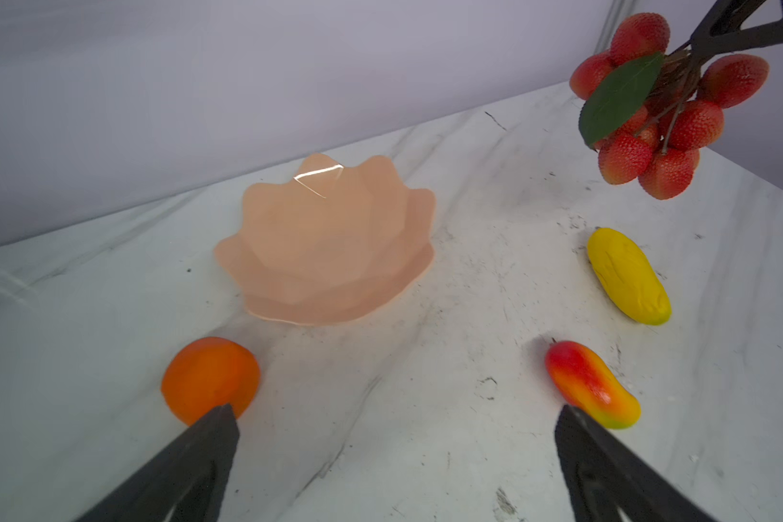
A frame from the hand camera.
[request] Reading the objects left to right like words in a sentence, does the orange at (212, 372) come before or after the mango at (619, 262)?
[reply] before
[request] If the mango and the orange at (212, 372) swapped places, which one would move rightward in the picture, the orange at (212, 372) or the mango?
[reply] the orange
